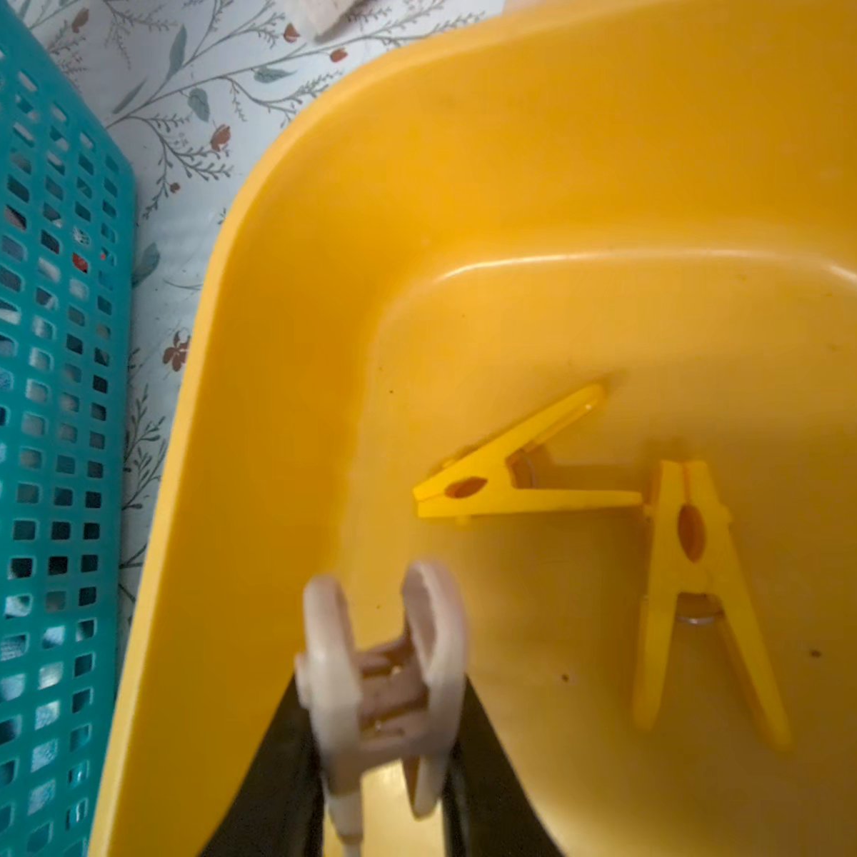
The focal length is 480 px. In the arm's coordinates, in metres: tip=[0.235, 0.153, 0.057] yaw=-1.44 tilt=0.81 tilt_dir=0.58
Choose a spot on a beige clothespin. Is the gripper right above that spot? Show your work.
Beige clothespin: at (381, 669)
Going straight down, the gripper lands at: (453, 648)
Gap right in the picture ≈ 0.008 m, ignoring height (the point only appears left of the landing spot because of the viewpoint)
Gap up in the picture ≈ 0.009 m, ignoring height (the point only appears below the landing spot because of the viewpoint)
Picture right, in the arm's axes = (cos(yaw), sin(yaw)) = (cos(-1.44), sin(-1.44)) = (0.130, -0.991)
Picture up, in the arm's axes = (-sin(yaw), cos(yaw)) = (0.991, 0.130)
Move = gap right × picture right + gap up × picture up = 0.008 × (0.130, -0.991) + 0.009 × (0.991, 0.130) = (0.010, -0.007) m
New position = tip + move = (0.235, 0.153) + (0.010, -0.007) = (0.245, 0.146) m
Distance to move = √(0.010² + (-0.007)²) = 0.012 m
Lined up (within 0.02 m)? 0.012 < 0.02, so yes
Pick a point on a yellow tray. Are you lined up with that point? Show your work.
Yellow tray: at (295, 373)
Going straight down, the gripper lands at: (453, 648)
Gap right in the picture ≈ -0.031 m
Gap up in the picture ≈ 0.070 m
Picture right, in the arm's axes = (cos(yaw), sin(yaw)) = (cos(-1.44), sin(-1.44)) = (0.130, -0.991)
Picture up, in the arm's axes = (-sin(yaw), cos(yaw)) = (0.991, 0.130)
Move = gap right × picture right + gap up × picture up = -0.031 × (0.130, -0.991) + 0.070 × (0.991, 0.130) = (0.065, 0.040) m
New position = tip + move = (0.235, 0.153) + (0.065, 0.040) = (0.300, 0.193) m
Distance to move = √(0.065² + 0.040²) = 0.076 m
Lined up (within 0.02 m)? 0.076 ≥ 0.02, so no
